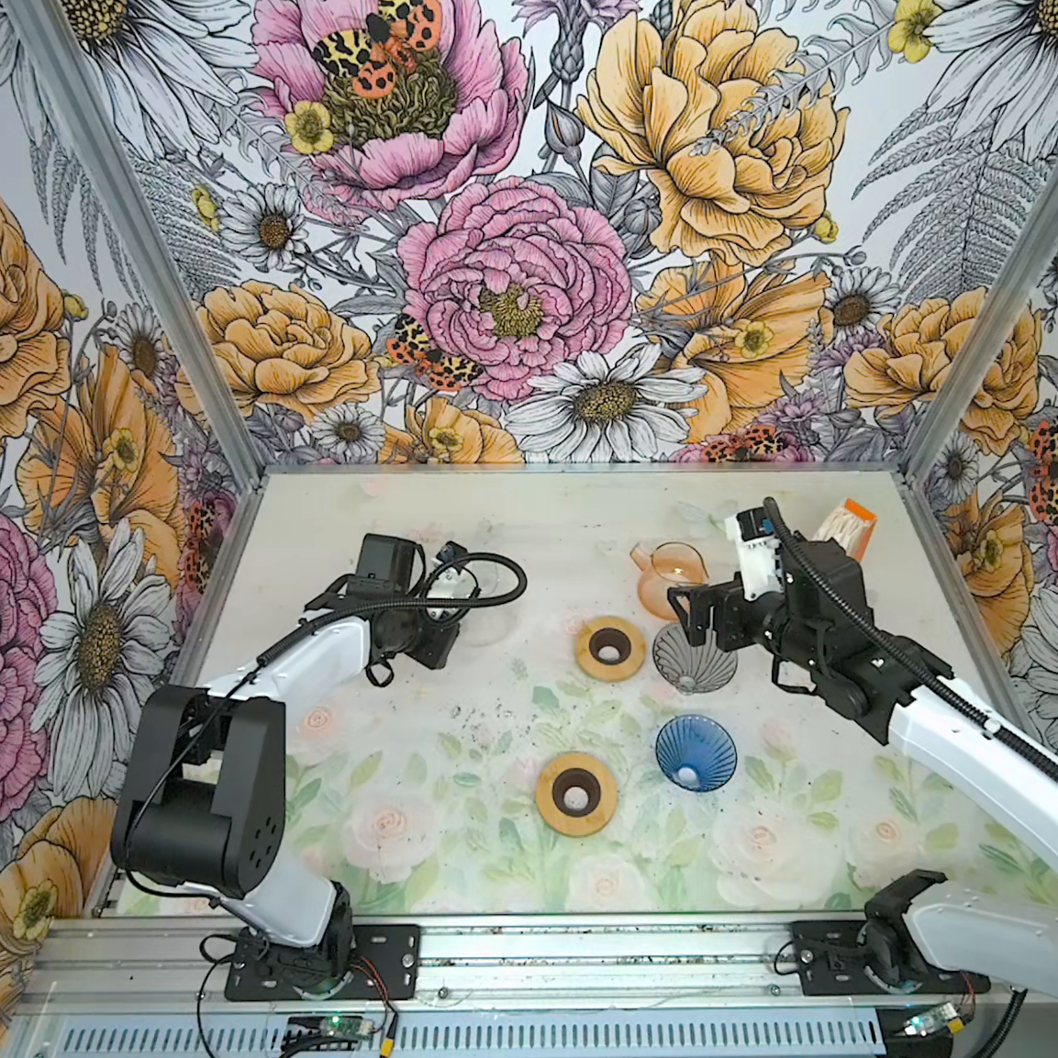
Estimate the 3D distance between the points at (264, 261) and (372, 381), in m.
0.235
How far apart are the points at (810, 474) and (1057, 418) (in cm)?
37.8
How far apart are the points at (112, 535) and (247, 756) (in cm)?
58.4
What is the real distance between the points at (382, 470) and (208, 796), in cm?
86.6
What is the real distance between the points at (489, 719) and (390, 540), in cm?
32.1
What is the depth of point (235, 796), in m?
0.458
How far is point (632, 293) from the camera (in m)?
1.026
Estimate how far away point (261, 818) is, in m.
0.471
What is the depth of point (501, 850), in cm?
83.4
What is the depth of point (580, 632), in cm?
101.7
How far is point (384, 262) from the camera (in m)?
0.987
